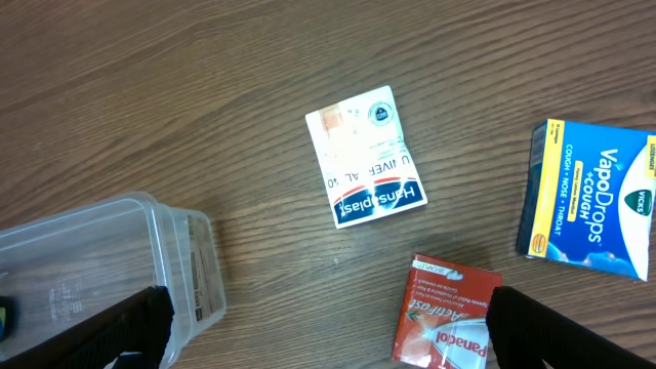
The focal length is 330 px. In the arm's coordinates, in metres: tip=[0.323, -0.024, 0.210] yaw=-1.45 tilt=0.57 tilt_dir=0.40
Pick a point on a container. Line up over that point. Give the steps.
Container: pixel (126, 244)
Where the gripper would land: (367, 247)
Offset right in the image ≈ -0.263 m
Offset up in the image ≈ -0.002 m
Image right, in the arm's axes = (cos(yaw), sin(yaw)) = (cos(-1.45), sin(-1.45)) = (0.121, -0.993)
Image up, in the arm's axes = (-sin(yaw), cos(yaw)) = (0.993, 0.121)
Move = offset right × image right + offset up × image up = -0.263 × (0.121, -0.993) + (-0.002) × (0.993, 0.121) = (-0.034, 0.261) m
New position = tip + move = (0.323, -0.024) + (-0.034, 0.261) = (0.289, 0.237) m
Length of the move = √((-0.034)² + 0.261²) = 0.263 m
Already lined up (within 0.02 m)? 0.263 ≥ 0.02, so no
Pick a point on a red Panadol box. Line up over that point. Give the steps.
Red Panadol box: pixel (443, 337)
Where the gripper would land: (367, 247)
Offset right in the image ≈ 0.060 m
Offset up in the image ≈ -0.067 m
Image right, in the arm's axes = (cos(yaw), sin(yaw)) = (cos(-1.45), sin(-1.45)) = (0.121, -0.993)
Image up, in the arm's axes = (-sin(yaw), cos(yaw)) = (0.993, 0.121)
Move = offset right × image right + offset up × image up = 0.060 × (0.121, -0.993) + (-0.067) × (0.993, 0.121) = (-0.059, -0.068) m
New position = tip + move = (0.323, -0.024) + (-0.059, -0.068) = (0.264, -0.092) m
Length of the move = √((-0.059)² + (-0.068)²) = 0.090 m
Already lined up (within 0.02 m)? 0.090 ≥ 0.02, so no
